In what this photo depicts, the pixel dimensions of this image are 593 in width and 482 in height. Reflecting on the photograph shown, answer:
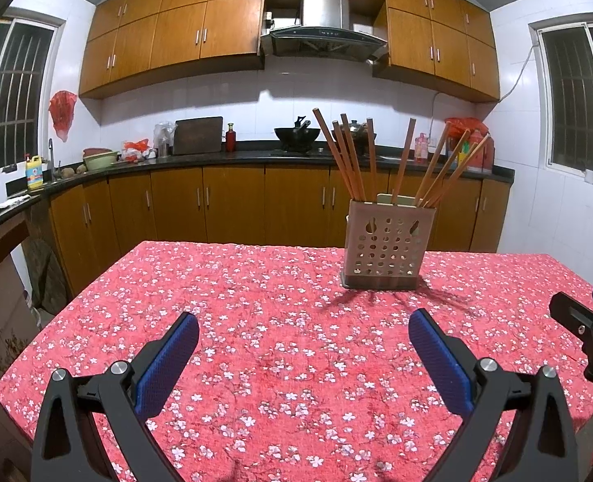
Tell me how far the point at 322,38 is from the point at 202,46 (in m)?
0.811

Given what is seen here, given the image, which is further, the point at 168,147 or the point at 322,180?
the point at 168,147

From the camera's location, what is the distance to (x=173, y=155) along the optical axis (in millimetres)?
1794

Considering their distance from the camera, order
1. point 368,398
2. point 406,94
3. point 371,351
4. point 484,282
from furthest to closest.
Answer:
point 406,94 > point 484,282 > point 371,351 > point 368,398

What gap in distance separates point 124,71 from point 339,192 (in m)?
1.877

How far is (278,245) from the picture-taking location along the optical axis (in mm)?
1587

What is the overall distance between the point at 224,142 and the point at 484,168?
7.099ft

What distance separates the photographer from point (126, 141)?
1765 millimetres

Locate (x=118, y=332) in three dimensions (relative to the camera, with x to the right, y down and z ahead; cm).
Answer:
(-23.6, 12.0, 25.8)

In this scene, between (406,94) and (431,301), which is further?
(406,94)

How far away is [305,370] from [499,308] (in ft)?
1.127

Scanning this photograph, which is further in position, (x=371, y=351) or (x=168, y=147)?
(x=168, y=147)

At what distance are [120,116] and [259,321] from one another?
8.010 feet

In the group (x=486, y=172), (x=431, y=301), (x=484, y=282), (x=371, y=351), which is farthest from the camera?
(x=486, y=172)

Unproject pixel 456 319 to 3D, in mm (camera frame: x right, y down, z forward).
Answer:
(235, 116, 305)

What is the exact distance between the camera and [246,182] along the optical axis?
1431 mm

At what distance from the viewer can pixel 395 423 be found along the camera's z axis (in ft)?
0.564

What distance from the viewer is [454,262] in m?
0.482

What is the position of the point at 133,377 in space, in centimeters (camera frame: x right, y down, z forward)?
(-5.5, 4.5, 6.2)

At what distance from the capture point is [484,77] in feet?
4.344

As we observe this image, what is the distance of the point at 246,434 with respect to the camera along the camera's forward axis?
0.541 feet

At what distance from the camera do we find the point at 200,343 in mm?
266

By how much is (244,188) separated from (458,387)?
1473 mm
